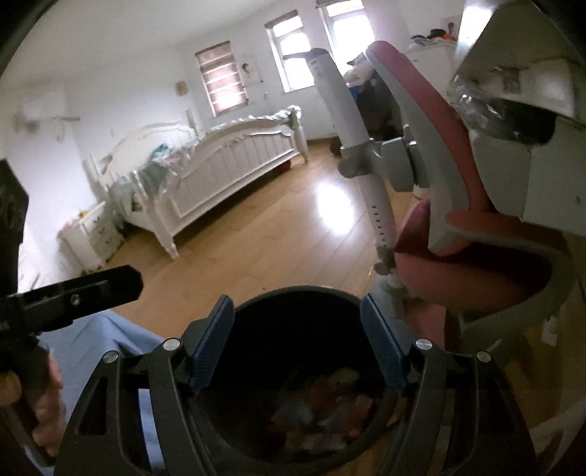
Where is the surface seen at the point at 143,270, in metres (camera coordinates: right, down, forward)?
(-1.235, 0.228, 1.529)

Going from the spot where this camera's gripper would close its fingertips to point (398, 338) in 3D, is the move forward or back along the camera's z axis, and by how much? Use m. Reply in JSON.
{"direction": "back", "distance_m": 0.044}

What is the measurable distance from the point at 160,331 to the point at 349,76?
2774 mm

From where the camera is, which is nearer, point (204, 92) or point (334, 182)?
point (334, 182)

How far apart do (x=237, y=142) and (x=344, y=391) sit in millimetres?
1974

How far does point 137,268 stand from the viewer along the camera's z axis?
1.587 metres

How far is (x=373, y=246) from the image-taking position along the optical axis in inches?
43.09

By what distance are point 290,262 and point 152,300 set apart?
36.13 inches

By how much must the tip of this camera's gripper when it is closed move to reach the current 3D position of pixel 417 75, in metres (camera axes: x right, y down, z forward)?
(0.153, -0.248, 0.069)

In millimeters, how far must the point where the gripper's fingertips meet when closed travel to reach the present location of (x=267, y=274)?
1022

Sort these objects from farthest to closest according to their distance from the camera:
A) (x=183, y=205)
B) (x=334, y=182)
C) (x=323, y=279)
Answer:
1. (x=334, y=182)
2. (x=183, y=205)
3. (x=323, y=279)

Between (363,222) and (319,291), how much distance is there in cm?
105.5

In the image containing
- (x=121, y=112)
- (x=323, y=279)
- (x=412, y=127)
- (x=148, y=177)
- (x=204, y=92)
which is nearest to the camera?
(x=412, y=127)

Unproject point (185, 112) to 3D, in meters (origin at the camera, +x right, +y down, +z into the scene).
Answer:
(-1.940, -2.270, 3.161)

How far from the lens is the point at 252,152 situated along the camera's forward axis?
78.47 inches

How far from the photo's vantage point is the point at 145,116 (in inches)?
103.60

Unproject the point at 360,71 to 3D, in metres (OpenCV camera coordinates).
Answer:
(0.688, -1.798, 1.814)

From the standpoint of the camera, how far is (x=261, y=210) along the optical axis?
5.875 ft

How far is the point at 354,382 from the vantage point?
377 mm

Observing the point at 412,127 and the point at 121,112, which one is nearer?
the point at 412,127

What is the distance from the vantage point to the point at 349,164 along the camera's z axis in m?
0.460

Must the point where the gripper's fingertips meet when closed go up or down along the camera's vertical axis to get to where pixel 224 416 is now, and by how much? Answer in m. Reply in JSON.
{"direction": "down", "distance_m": 0.252}

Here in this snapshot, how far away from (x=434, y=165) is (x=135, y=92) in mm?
4142

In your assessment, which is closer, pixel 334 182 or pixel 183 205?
pixel 183 205

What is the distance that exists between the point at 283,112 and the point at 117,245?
2.556 metres

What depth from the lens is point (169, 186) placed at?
4.503 feet

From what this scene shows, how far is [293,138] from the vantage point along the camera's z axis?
2.441 metres
